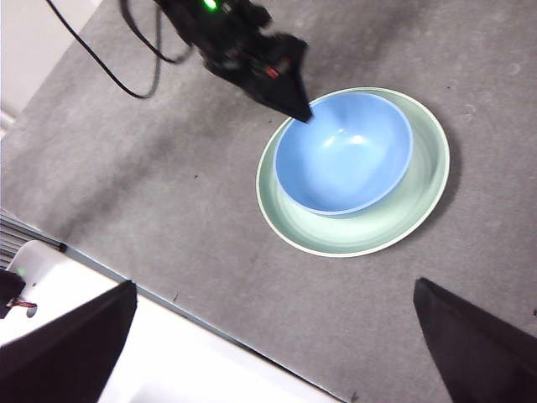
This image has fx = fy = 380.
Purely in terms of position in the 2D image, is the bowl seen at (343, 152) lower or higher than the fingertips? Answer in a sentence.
In the 2D image, the bowl seen at (343, 152) appears higher than the fingertips.

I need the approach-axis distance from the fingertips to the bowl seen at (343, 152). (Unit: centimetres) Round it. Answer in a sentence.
Looking down the gripper's axis, the fingertips are behind the bowl seen at (343, 152) by 32 cm.

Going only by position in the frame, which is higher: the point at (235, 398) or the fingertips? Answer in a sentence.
In the frame, the fingertips appear higher than the point at (235, 398).

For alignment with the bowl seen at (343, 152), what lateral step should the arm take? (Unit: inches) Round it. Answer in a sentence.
Laterally, the bowl seen at (343, 152) lies away from the gripper tips by 3 in right.

